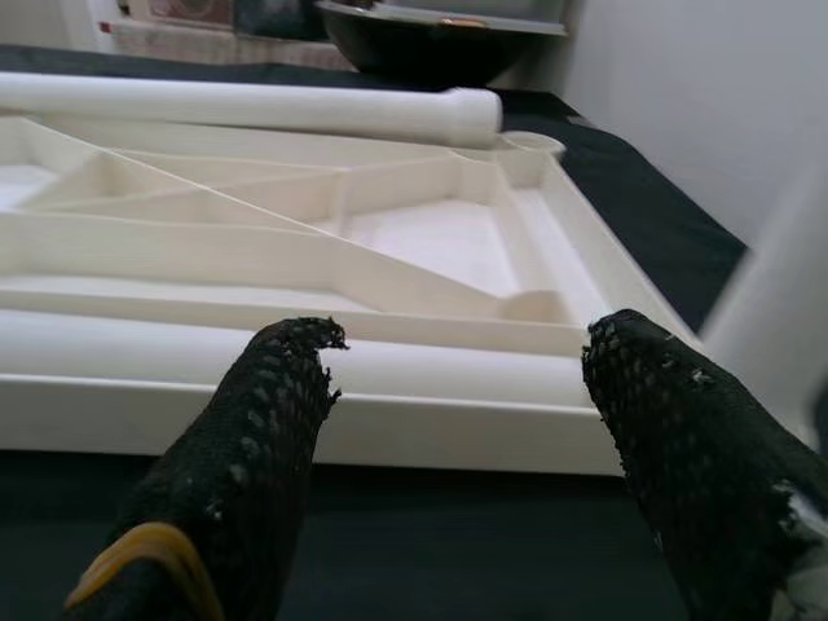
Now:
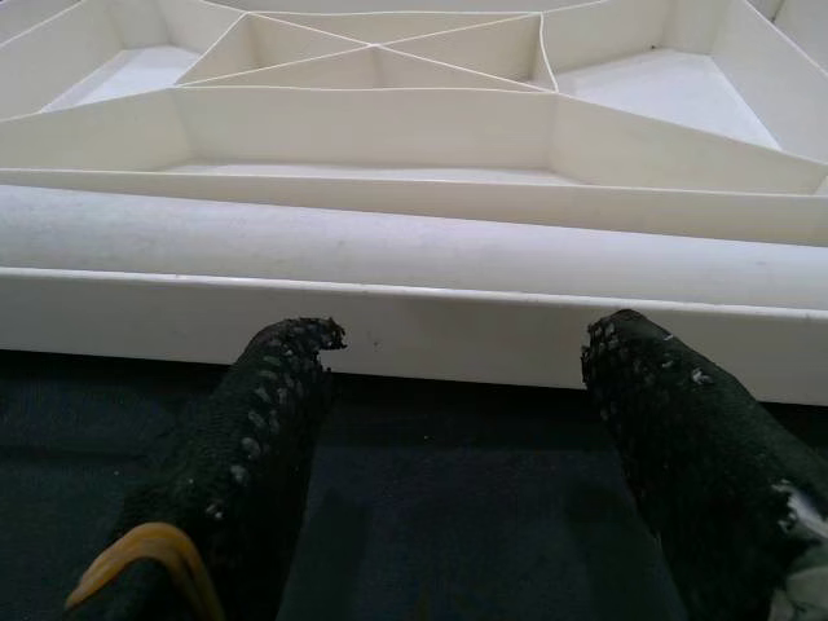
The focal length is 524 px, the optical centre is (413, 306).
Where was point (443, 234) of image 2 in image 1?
[193, 348]
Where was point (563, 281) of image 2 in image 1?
hidden
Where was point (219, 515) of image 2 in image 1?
on the gripper
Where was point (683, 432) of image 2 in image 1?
on the gripper
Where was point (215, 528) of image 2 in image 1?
on the gripper
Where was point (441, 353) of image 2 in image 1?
hidden
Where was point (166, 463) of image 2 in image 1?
on the gripper
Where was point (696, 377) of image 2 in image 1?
on the gripper
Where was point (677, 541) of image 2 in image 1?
on the gripper
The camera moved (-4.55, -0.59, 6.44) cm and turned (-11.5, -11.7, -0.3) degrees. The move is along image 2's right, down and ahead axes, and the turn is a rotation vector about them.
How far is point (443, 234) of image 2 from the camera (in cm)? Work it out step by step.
Match in image 1: (193, 348)
Lens distortion: small
Without the rotation = (193, 348) rotated by (11.5, 11.7, 0.3) degrees = (310, 242)
Parallax in x = 310 - 443 = -133 px
Pixels from centre = 310 - 413 = -103 px
Depth = (focal length * move right - pixels from centre * move ahead) / parallax = (524 * (-4.55) - (-103) * 6.44) / (-133) = (-2384.2 - (-663.32)) / (-133) = -1720.88 / (-133) = 12.9 cm
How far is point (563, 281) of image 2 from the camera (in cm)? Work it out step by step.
Match in image 1: hidden, so can't triangulate
Depth: about 12.2 cm
